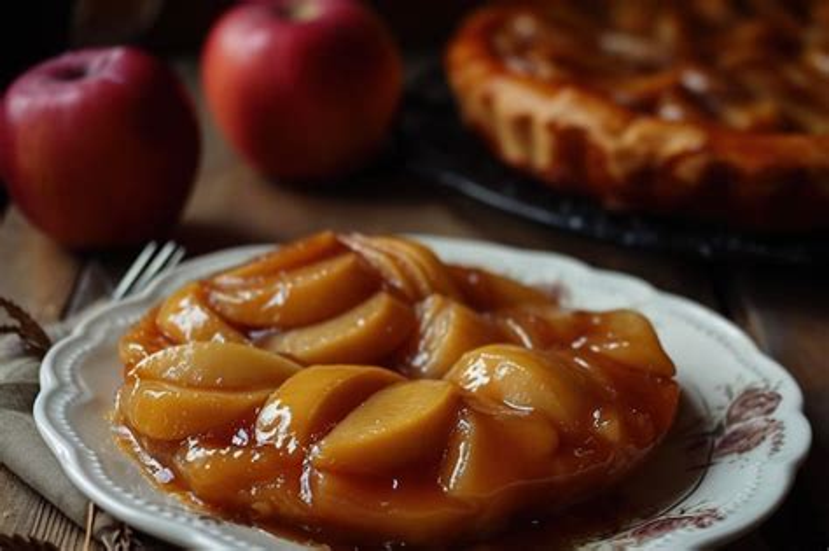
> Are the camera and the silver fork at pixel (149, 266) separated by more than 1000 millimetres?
no
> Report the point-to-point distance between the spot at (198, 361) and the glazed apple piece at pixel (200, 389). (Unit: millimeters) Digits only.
10
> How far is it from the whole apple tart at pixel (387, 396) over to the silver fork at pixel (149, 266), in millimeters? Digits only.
228
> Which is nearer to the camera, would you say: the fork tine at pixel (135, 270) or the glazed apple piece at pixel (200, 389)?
glazed apple piece
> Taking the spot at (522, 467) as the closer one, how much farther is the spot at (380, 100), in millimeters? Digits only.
331
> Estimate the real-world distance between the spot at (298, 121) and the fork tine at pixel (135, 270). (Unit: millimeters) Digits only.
151
